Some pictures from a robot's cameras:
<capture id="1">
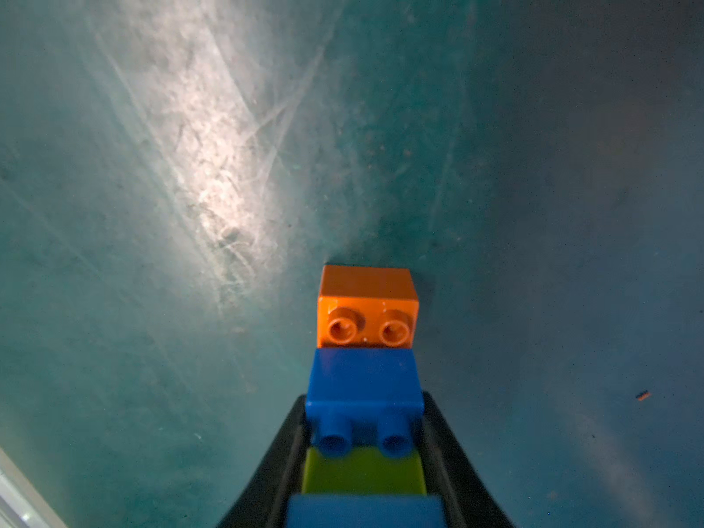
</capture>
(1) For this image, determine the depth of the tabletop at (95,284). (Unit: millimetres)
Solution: 110 mm
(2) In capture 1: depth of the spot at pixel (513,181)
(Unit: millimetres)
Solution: 94 mm
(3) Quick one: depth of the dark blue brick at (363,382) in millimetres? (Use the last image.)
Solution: 84 mm
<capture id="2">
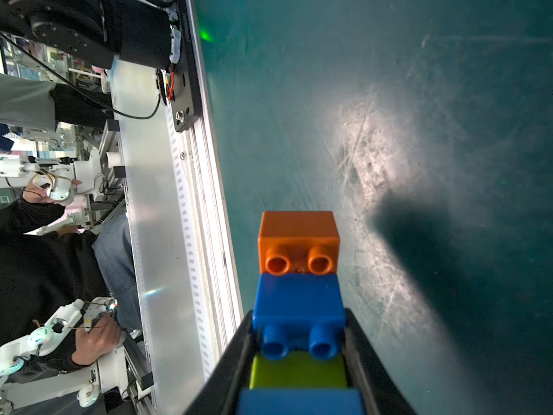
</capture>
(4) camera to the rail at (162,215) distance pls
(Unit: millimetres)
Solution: 422 mm
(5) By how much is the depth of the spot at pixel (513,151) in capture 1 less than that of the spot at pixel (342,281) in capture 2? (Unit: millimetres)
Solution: 56 mm
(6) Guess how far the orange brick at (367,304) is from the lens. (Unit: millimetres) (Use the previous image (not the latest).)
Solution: 92 mm
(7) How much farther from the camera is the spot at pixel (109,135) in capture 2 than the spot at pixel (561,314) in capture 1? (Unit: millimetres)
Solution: 549 mm
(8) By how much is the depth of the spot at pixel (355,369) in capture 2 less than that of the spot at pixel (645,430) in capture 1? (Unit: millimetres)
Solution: 76 mm
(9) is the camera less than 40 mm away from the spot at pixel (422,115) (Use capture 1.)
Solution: No
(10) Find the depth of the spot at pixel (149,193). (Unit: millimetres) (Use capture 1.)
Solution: 96 mm
